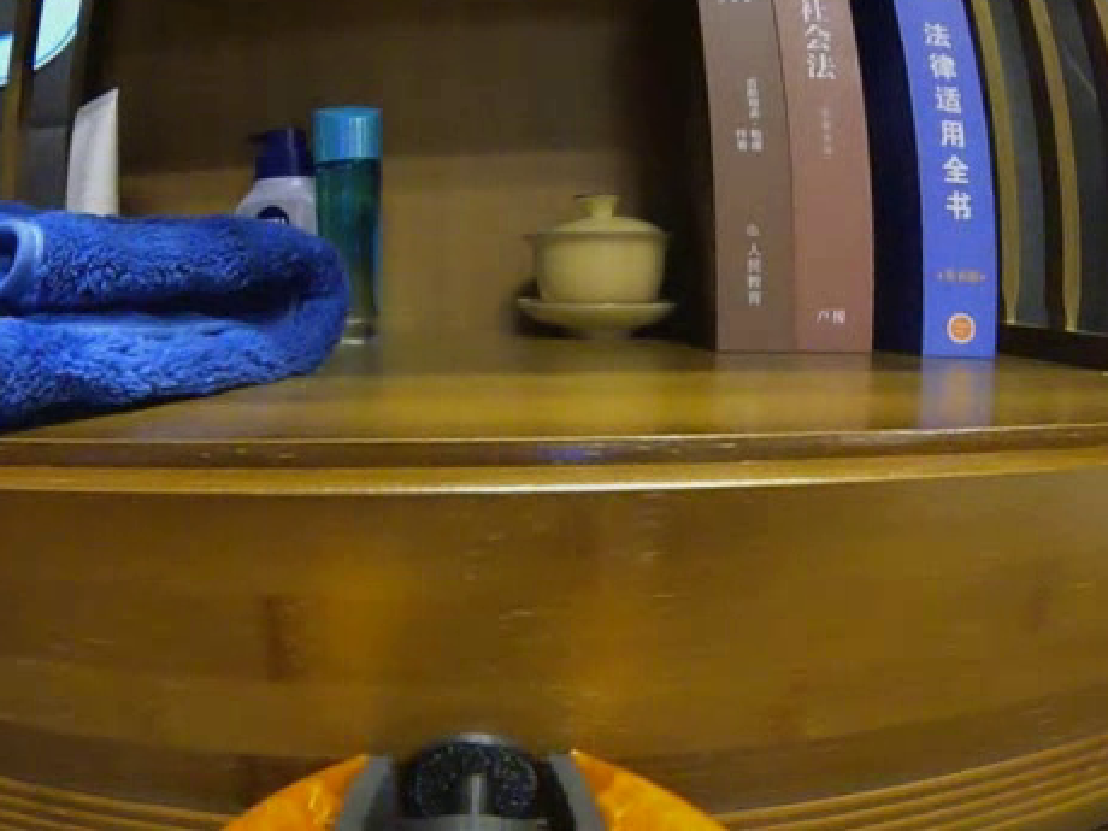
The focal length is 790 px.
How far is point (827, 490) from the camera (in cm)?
13.1
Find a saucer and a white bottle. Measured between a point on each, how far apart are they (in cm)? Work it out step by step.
Saucer: pixel (593, 319), depth ≈ 38.3 cm
White bottle: pixel (283, 198), depth ≈ 40.5 cm
Difference across the image ≈ 18.4 cm
Depth difference = 40.5 − 38.3 = 2.2 cm
Total distance = √(difference across the image² + depth difference²) = √(18.4² + 2.2²) = 18.5 cm
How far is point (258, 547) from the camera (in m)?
0.134
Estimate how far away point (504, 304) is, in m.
0.467
